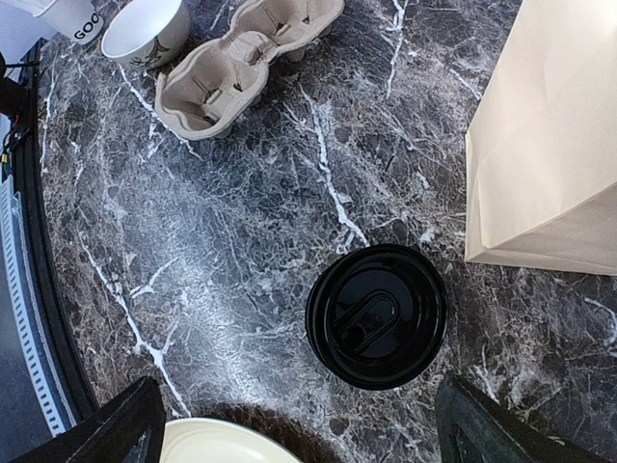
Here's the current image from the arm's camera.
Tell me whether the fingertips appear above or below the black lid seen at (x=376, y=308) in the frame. below
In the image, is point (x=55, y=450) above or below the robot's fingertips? below
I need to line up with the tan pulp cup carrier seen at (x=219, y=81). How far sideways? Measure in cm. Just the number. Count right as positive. -8.7
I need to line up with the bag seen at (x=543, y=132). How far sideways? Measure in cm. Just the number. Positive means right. +10.5
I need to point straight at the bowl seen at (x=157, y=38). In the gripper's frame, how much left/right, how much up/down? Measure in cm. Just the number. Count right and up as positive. -15.2, +14.9
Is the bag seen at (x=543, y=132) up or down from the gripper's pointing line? up
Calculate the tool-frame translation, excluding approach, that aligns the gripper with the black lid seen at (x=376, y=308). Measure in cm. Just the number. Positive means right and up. +4.7, -4.0
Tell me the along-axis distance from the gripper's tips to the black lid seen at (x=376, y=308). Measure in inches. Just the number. 3.8
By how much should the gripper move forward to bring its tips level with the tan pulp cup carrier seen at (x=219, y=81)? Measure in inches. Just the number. 11.6
